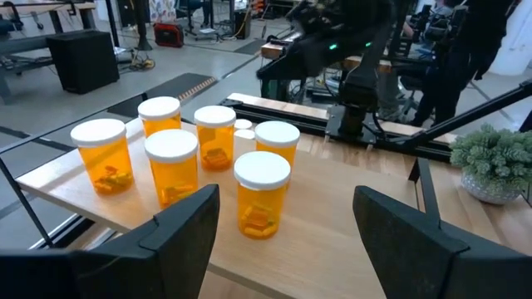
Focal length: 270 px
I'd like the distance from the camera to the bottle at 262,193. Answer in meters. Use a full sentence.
From the viewpoint of this photo, the bottle at 262,193 is 0.204 meters away.
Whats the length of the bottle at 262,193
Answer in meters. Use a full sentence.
Measured end to end, the bottle at 262,193 is approximately 0.076 meters.
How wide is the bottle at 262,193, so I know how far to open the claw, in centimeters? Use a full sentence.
To fit around the bottle at 262,193, the fingers should spread 3.9 centimeters.
